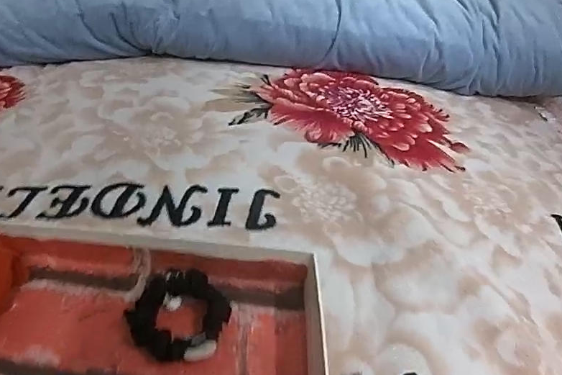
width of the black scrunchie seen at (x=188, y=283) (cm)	5.9
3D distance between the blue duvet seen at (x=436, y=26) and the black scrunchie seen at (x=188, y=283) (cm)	58.7
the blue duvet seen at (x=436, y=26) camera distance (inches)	22.4
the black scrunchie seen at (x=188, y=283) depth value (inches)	11.6
